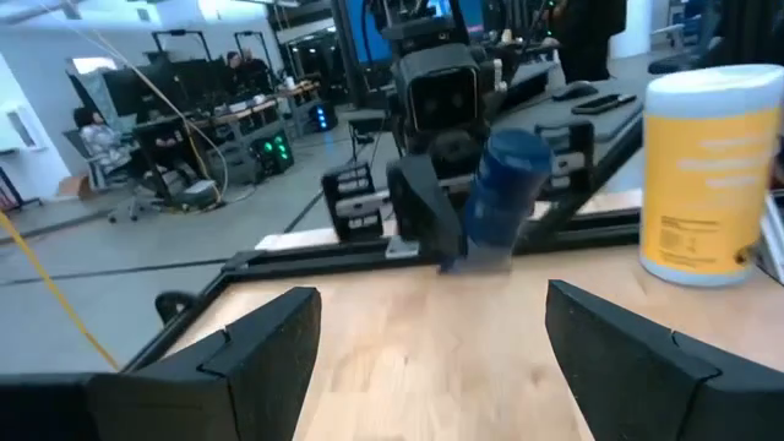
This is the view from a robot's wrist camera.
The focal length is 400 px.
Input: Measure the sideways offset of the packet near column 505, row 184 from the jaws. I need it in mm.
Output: right: 36mm
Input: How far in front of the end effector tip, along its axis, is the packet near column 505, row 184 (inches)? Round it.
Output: 3in
